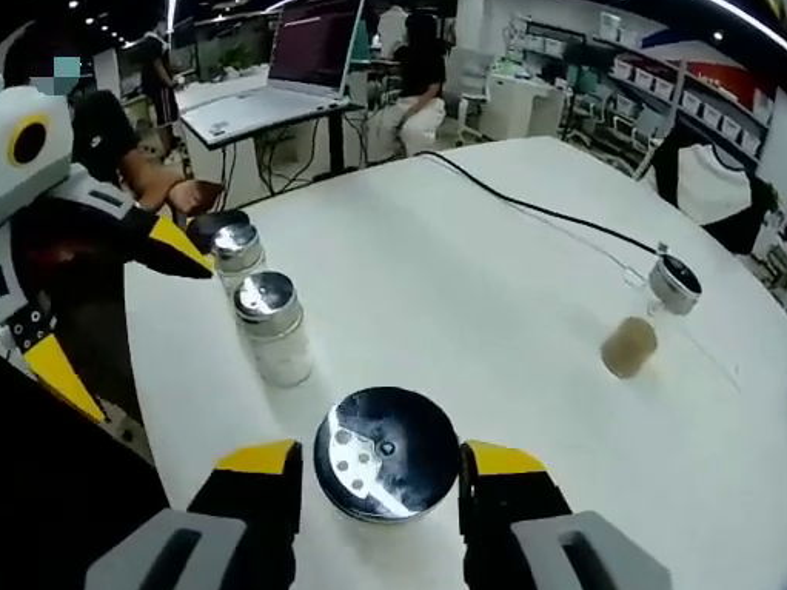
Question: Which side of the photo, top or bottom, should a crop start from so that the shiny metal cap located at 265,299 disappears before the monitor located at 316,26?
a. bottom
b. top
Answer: a

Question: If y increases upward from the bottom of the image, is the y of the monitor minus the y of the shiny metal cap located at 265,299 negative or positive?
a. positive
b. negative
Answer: a

